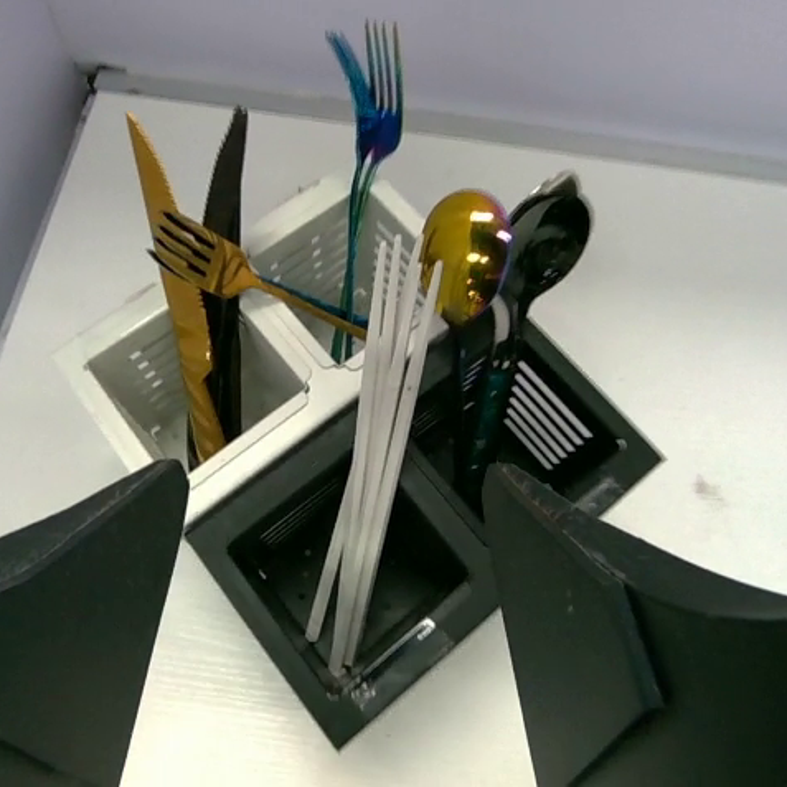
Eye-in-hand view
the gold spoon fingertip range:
151mm
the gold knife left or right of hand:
left
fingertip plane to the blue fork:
230mm
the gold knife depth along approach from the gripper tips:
138mm
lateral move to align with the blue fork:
9mm to the right
